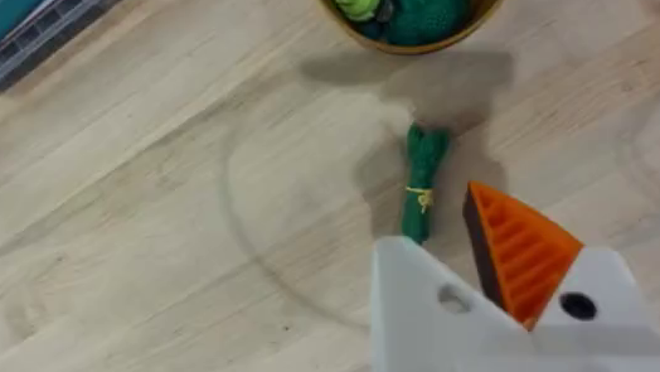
Could you check if the vegetable at pixel (422,175) is closer to the camera than 19cm?
Answer:
no
camera to the spot at (9,186) distance pls
Measure in centimeters.
Answer:
approx. 46.8cm
Give me the depth of the spot at (326,78). Measure in centimeters.
Answer:
approx. 41.6cm
Let me know the depth of the spot at (241,222). Measure in centimeters.
Answer:
approx. 43.1cm
